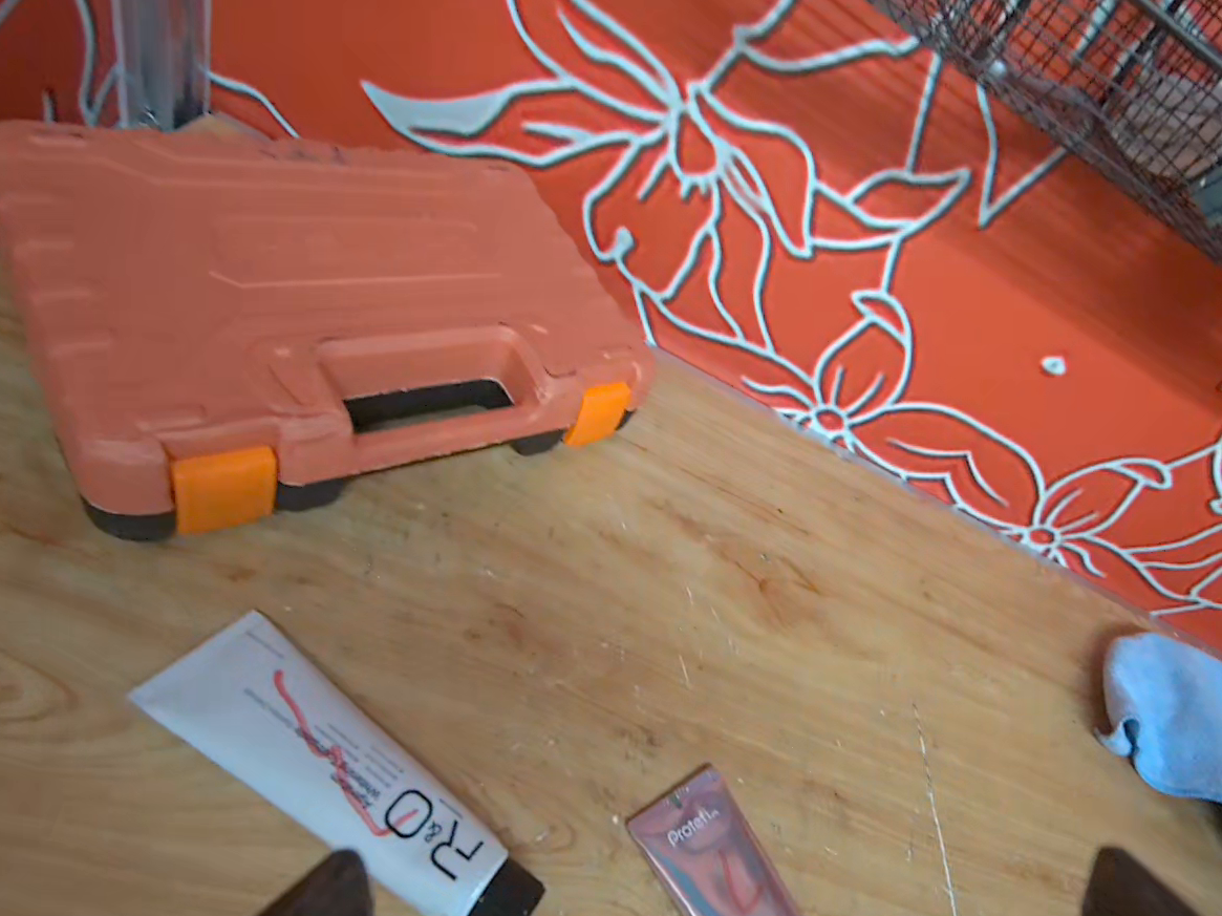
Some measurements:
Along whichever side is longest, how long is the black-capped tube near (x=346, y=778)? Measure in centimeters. 16.0 cm.
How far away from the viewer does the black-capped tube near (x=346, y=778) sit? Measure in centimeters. 25.7 cm.
